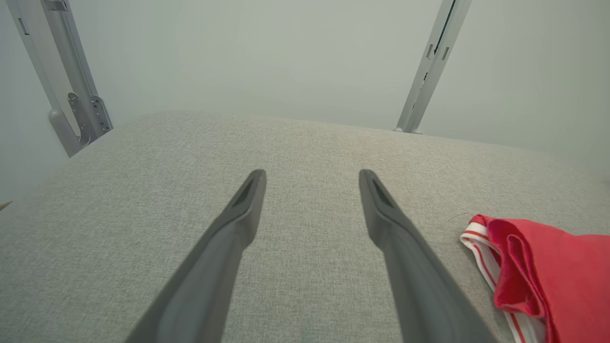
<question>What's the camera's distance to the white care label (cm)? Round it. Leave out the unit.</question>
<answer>no white care label in view</answer>
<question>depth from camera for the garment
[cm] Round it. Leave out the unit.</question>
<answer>19</answer>
